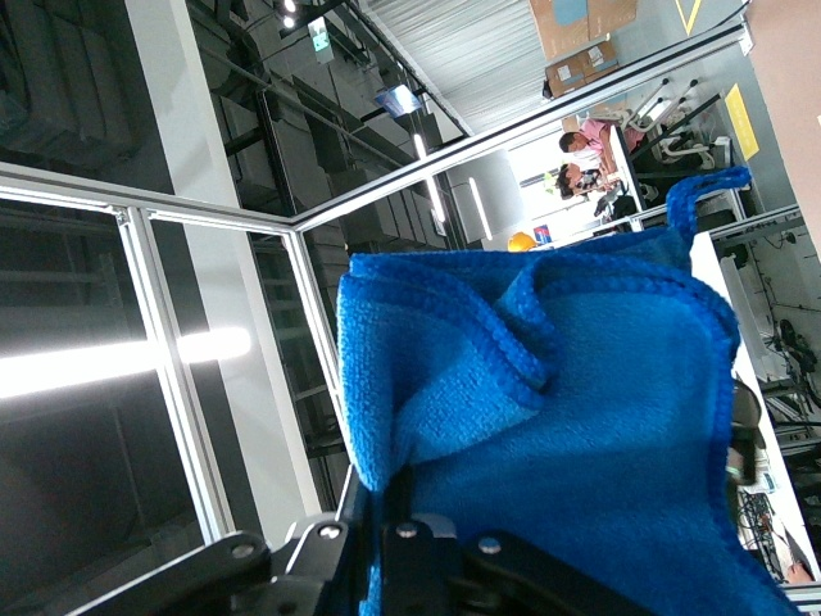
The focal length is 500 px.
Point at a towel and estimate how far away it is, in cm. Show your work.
Position in the image: (548, 388)
Edge pixels: (348, 434), (731, 394)
Apparent span = sqrt((731 - 348)^2 + (434 - 394)^2) = 385 px
Physical span ≈ 11.0 cm
Depth = focal length * physical span / apparent span = 500 * 11.0 / 385 = 14.3 cm
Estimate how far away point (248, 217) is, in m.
1.125
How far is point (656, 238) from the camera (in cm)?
15.9
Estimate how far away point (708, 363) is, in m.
0.142
